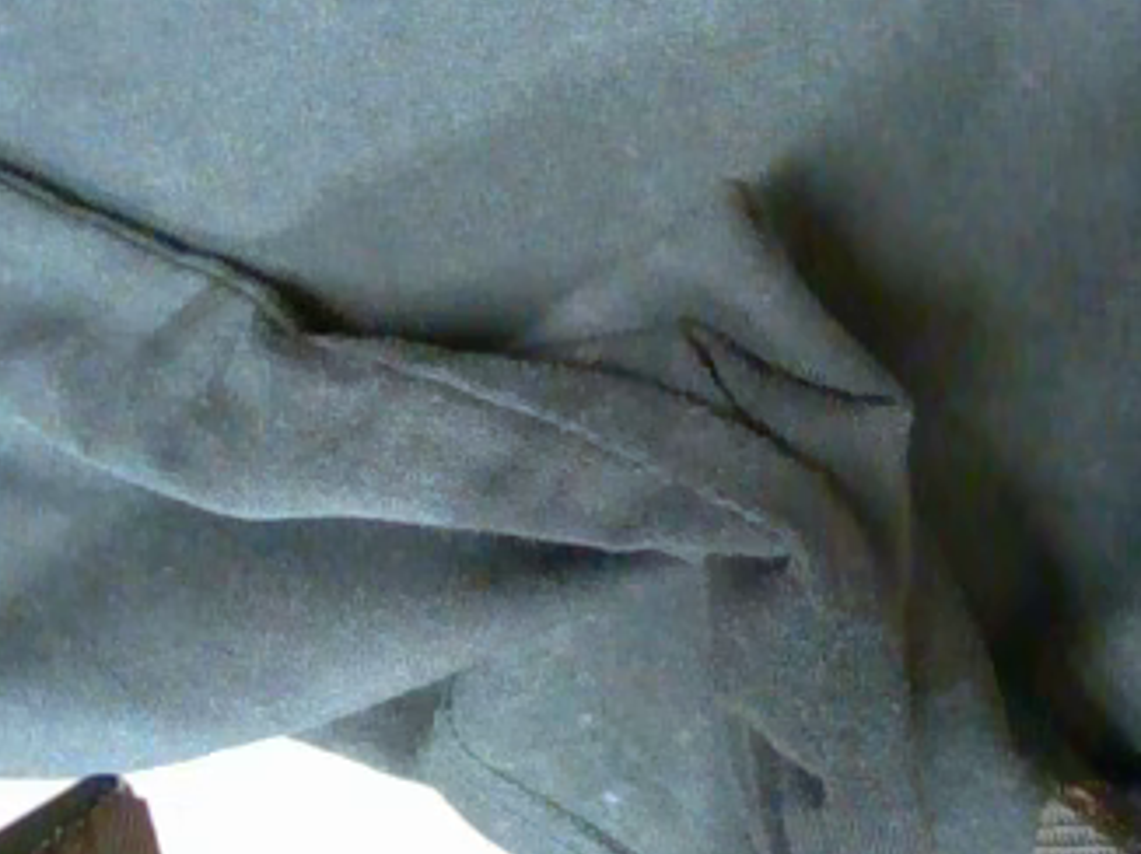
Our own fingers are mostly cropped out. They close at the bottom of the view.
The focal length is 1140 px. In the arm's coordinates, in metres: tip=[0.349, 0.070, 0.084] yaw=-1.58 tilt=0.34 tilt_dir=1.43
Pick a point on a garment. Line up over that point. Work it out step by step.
Garment: at (659, 313)
Spot straight below the gripper: (764, 502)
Gap right in the picture ≈ -0.020 m
Gap up in the picture ≈ 0.021 m
Picture right, in the arm's axes = (cos(yaw), sin(yaw)) = (cos(-1.58), sin(-1.58)) = (-0.009, -1.000)
Picture up, in the arm's axes = (-sin(yaw), cos(yaw)) = (1.000, -0.009)
Move = gap right × picture right + gap up × picture up = -0.020 × (-0.009, -1.000) + 0.021 × (1.000, -0.009) = (0.021, 0.020) m
Goal = tip + move = (0.349, 0.070) + (0.021, 0.020) = (0.370, 0.090) m
Distance to move = √(0.021² + 0.020²) = 0.029 m
Lined up before the move (within 0.02 m)? 0.029 ≥ 0.02, so no
